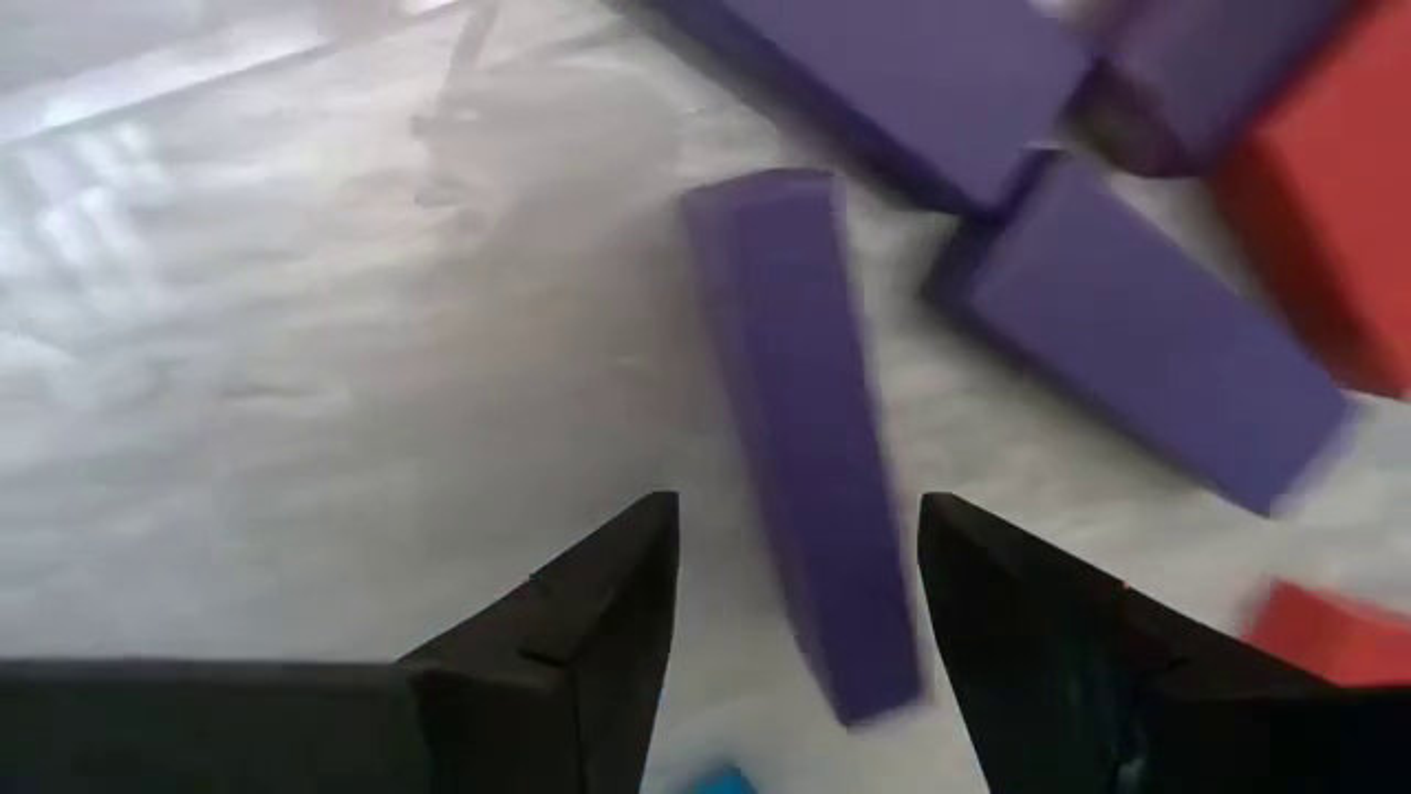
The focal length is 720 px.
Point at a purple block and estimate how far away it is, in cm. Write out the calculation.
Pixel: (1061, 279)
Edge pixels: (1093, 407), (1196, 266)
Apparent size = sqrt((1196 - 1093)^2 + (407 - 266)^2) = 175 px
Physical size: about 2.5 cm
Depth = focal length * physical size / apparent size = 720 * 2.5 / 175 = 10.3 cm
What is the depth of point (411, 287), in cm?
9.5
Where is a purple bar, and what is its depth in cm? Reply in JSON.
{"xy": [933, 80], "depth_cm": 8.7}
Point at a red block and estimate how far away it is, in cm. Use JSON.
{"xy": [1310, 184], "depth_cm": 10.4}
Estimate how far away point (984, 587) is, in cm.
8.2
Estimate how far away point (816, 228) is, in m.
0.09
